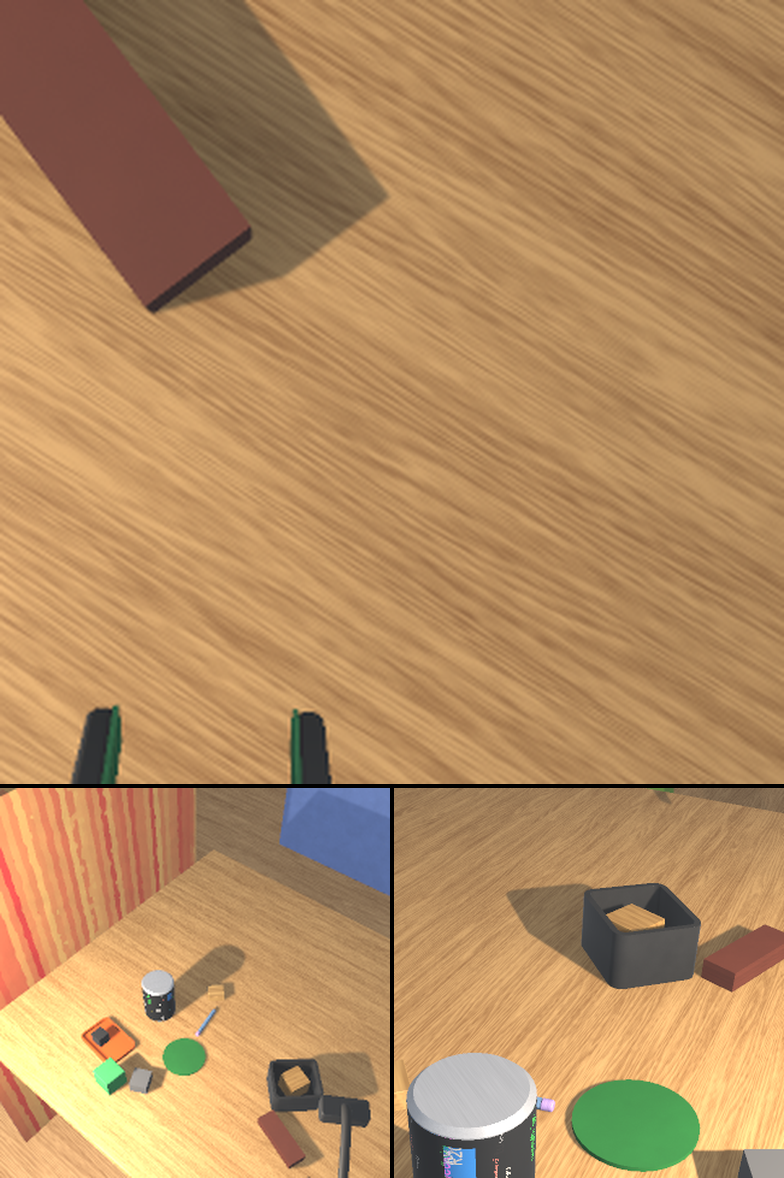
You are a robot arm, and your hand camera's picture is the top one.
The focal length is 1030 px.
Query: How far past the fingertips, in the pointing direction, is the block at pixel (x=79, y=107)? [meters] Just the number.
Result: 0.191
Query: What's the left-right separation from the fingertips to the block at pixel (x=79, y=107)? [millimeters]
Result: left: 43
